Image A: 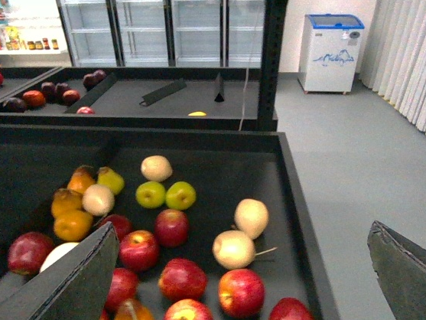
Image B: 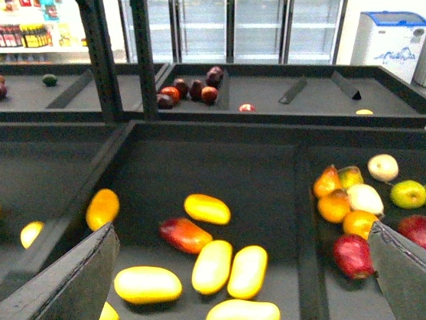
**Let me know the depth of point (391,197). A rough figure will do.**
about 0.78 m

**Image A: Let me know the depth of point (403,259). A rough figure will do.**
about 0.08 m

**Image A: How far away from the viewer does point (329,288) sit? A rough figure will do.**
about 0.51 m

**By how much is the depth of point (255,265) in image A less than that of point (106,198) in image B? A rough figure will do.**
0.12 m

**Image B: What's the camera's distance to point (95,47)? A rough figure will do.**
about 0.90 m

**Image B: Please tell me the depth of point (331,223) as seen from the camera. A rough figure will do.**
about 0.71 m

